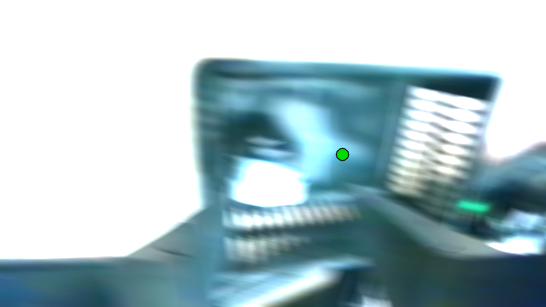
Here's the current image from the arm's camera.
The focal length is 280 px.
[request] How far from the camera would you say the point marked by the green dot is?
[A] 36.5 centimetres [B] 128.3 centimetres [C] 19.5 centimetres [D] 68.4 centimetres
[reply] C
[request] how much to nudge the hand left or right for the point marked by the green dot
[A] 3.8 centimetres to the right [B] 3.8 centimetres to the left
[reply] A
